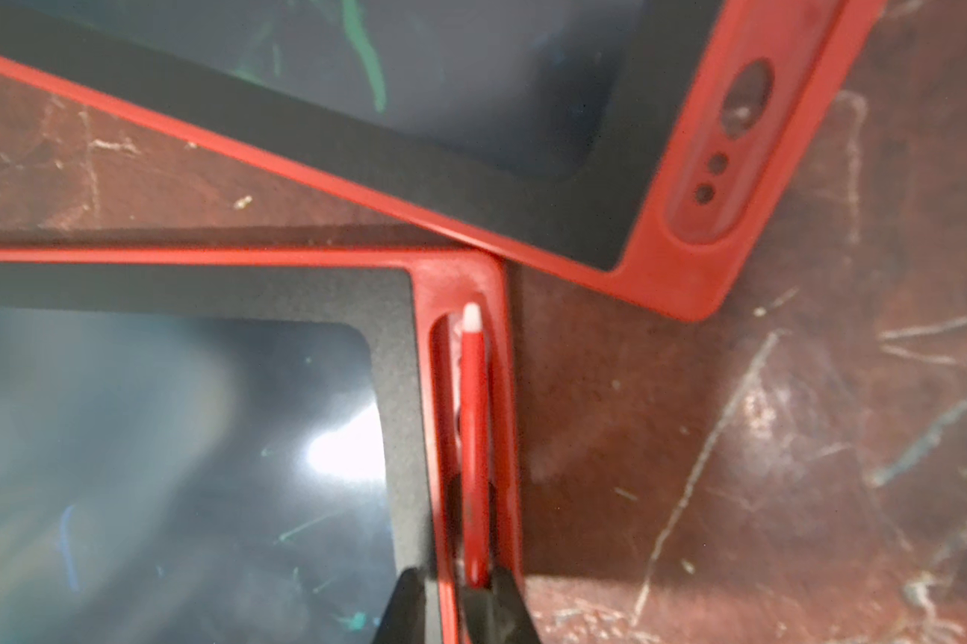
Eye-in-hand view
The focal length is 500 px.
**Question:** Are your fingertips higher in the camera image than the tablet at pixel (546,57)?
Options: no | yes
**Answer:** no

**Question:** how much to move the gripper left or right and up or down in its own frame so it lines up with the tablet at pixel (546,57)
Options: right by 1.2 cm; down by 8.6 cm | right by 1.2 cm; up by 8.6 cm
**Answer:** right by 1.2 cm; up by 8.6 cm

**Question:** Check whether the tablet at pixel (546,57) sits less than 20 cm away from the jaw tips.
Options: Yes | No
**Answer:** Yes

